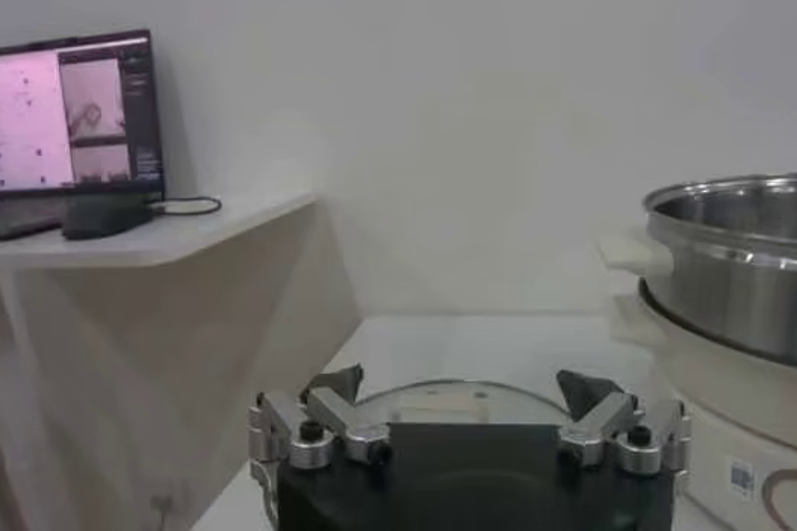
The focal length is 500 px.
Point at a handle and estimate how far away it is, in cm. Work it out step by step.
Pixel: (632, 253)
Edges: (599, 252), (670, 252)
Size in pixels = 670 - 599 = 71 px
Real size ~ 4.9 cm
Depth = focal length * real size / size in pixels = 500 * 4.9 / 71 = 34.5 cm
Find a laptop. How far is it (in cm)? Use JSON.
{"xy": [65, 102], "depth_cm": 79.4}
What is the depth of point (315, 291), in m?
0.818
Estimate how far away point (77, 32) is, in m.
0.807
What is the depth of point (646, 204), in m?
0.417
